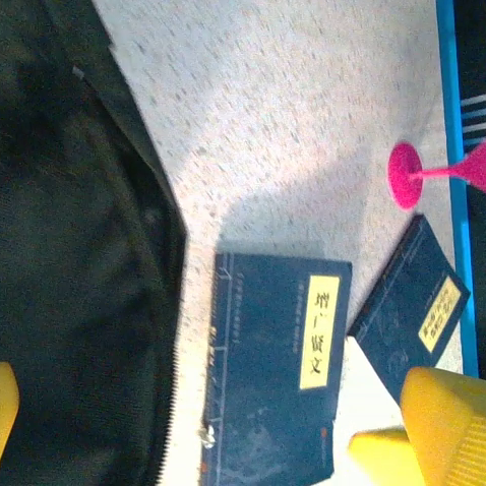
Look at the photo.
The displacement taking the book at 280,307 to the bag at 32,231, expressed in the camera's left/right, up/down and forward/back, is 125 mm left, 55 mm up and 152 mm back.
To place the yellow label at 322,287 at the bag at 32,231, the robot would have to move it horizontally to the left in the image.
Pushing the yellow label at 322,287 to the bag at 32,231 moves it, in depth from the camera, closer
